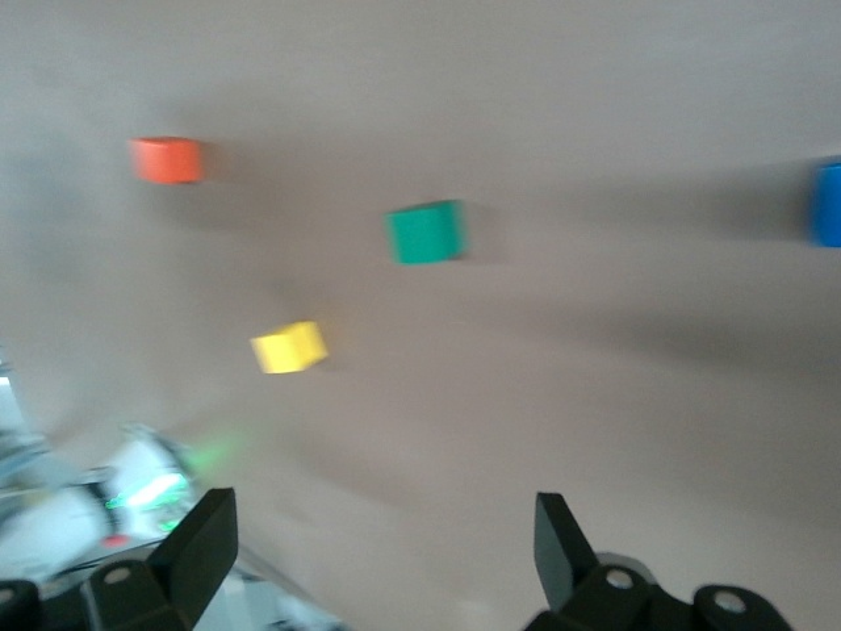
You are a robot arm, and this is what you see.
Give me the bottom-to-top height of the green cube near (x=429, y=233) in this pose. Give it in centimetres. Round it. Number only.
5
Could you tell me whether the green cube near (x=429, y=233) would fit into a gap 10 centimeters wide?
Yes.
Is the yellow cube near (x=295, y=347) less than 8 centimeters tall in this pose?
Yes.
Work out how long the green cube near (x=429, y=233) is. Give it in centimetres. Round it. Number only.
7
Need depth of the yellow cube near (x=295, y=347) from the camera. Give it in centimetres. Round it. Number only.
62
